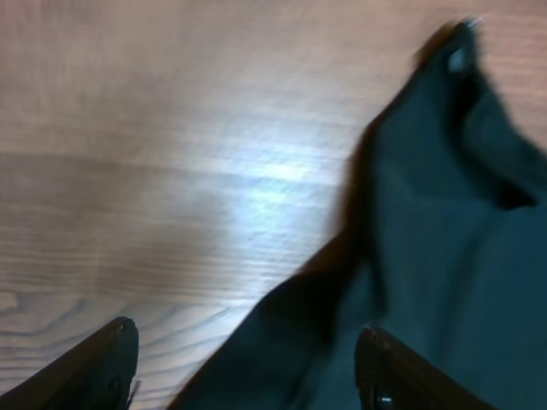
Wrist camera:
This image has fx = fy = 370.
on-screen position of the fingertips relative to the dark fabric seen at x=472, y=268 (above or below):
Below.
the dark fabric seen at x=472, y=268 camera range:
28.3 cm.
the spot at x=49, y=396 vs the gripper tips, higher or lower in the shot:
Lower.
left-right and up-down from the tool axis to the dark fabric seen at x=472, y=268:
Right: 17.1 cm, then down: 9.5 cm.
